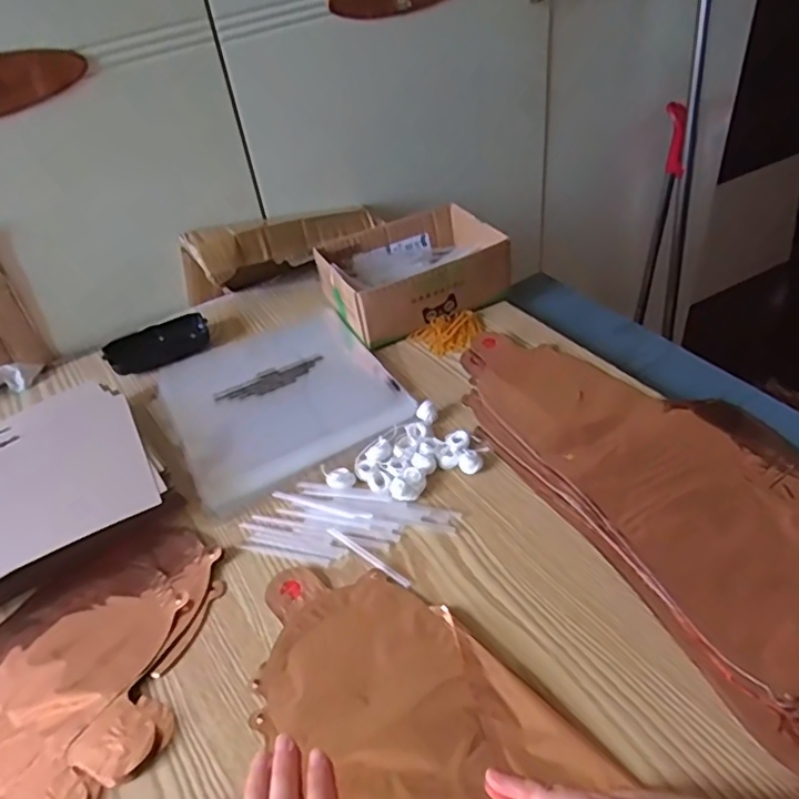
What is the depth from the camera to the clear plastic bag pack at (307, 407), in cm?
63.6
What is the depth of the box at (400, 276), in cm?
72.5
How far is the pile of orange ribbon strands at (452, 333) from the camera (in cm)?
67.3
